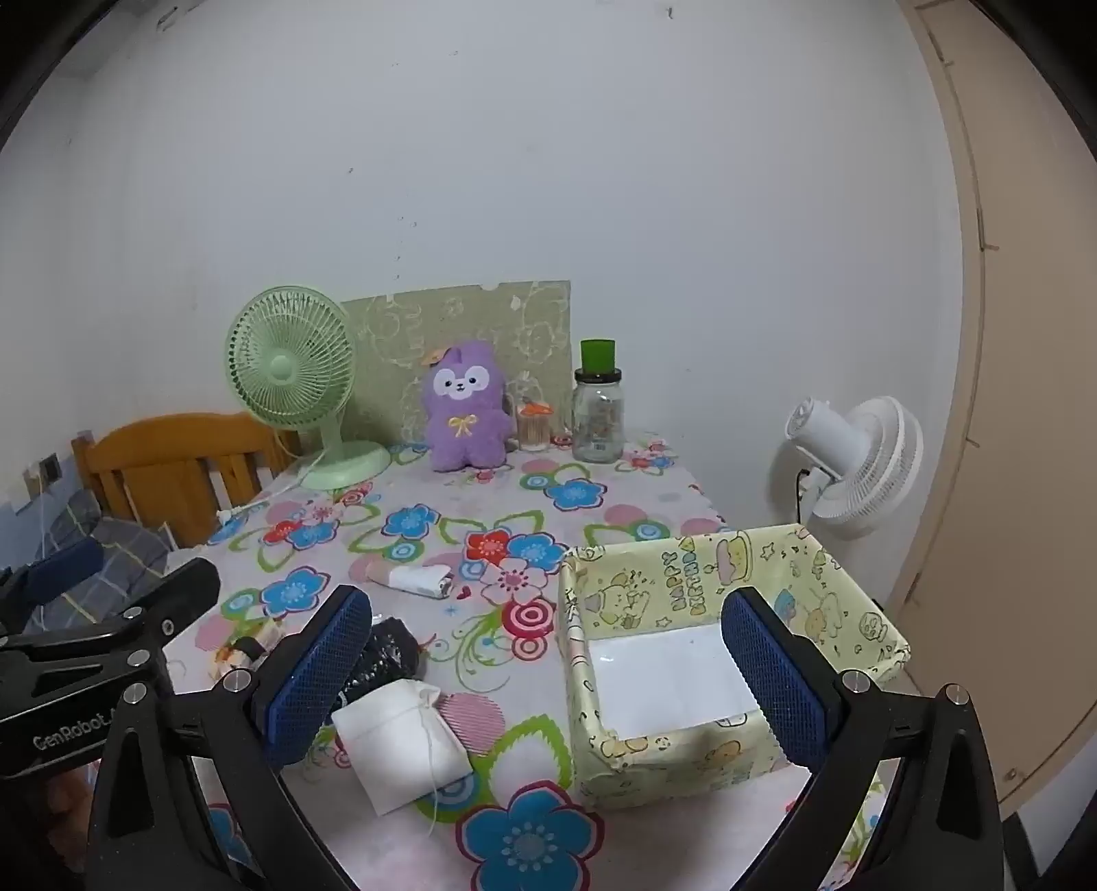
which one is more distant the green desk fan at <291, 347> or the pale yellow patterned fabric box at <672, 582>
the green desk fan
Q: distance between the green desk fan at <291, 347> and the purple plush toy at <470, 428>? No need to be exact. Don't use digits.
two hundred ninety-nine millimetres
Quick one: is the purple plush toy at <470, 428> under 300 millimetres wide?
yes
